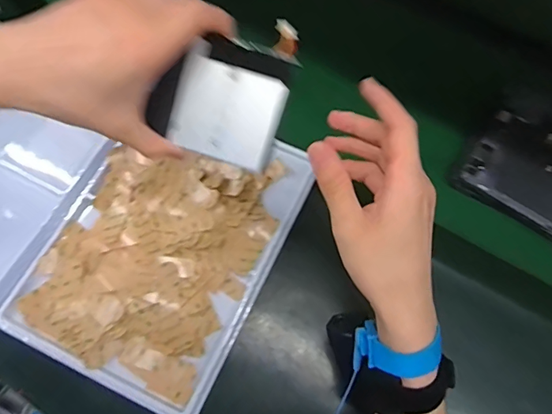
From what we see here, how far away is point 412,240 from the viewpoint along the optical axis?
0.951ft

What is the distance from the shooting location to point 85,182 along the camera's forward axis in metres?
0.57

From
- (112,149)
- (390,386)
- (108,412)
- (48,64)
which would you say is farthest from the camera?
(112,149)

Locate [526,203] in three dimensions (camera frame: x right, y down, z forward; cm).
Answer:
(30.4, -0.5, 52.6)

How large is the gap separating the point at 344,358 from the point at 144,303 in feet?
0.81

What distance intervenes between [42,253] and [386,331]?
42.1cm

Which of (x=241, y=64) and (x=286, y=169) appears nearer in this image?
(x=241, y=64)

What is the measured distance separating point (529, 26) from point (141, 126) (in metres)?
0.66

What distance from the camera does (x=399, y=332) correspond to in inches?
11.68

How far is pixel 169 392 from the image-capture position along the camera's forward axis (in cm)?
49.2

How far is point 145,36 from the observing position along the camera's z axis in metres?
0.29

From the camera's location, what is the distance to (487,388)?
0.47 m

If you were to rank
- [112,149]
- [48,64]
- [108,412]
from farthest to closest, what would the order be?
[112,149] → [108,412] → [48,64]

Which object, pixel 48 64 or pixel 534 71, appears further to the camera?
pixel 534 71

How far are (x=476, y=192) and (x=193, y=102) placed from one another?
14.29 inches

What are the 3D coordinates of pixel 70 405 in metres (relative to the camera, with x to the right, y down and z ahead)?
(-0.219, 0.212, 0.526)

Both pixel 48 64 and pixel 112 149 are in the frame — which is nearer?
pixel 48 64

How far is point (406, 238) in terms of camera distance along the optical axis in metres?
0.29

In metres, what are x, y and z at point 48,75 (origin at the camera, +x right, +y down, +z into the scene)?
(-0.134, -0.079, 0.279)

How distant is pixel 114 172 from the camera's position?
22.68 inches

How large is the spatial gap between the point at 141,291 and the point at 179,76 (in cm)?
26.7

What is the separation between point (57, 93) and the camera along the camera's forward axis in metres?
0.29

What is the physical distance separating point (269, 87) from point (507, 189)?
1.156ft
